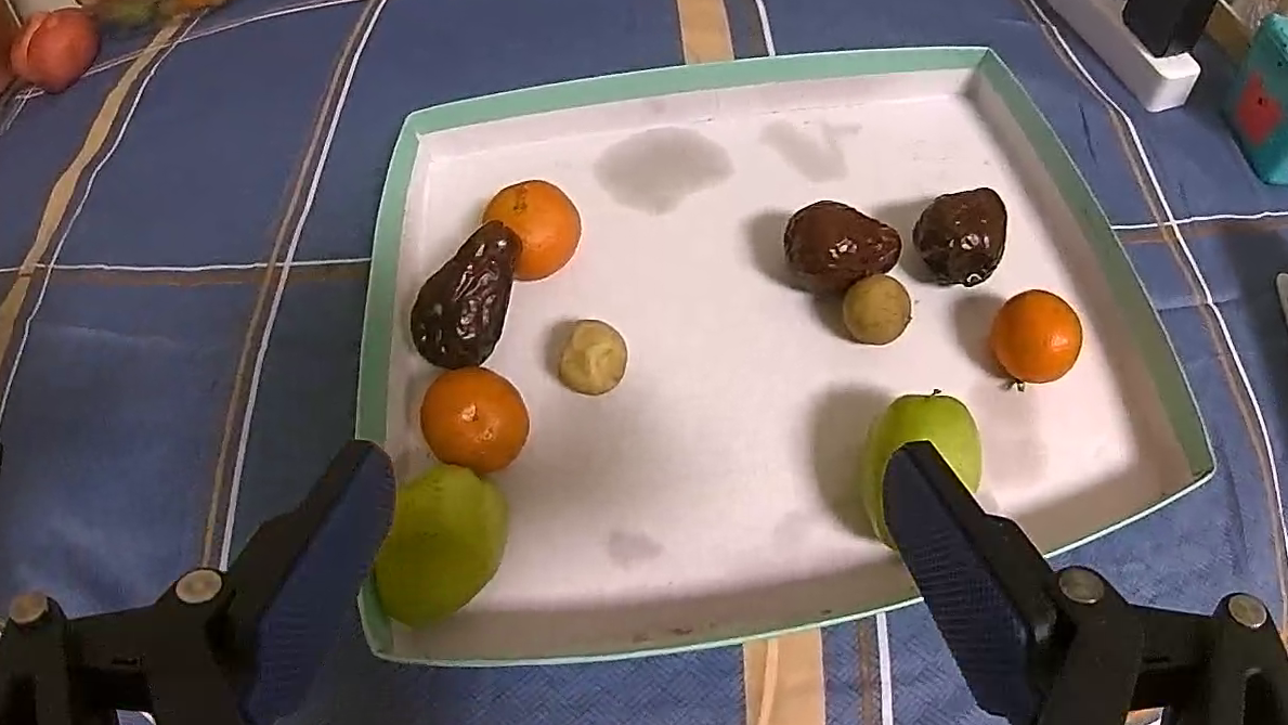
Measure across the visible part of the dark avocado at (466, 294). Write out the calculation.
Actual size ≈ 3.1 cm
Endpoints: (423, 284), (508, 305)
Size in pixels = √((508 − 423)² + (305 − 284)²) = 88 px
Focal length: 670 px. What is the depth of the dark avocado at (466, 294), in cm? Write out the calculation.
Depth = focal length × actual size / size in pixels = 670 × 3.1 / 88 = 23.6 cm
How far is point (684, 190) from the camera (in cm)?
28.1
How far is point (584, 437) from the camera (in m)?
0.221
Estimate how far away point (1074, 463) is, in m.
0.196
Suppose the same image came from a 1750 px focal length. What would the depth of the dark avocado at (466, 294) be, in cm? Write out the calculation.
Depth = focal length × actual size / size in pixels = 1750 × 3.1 / 88 = 61.6 cm
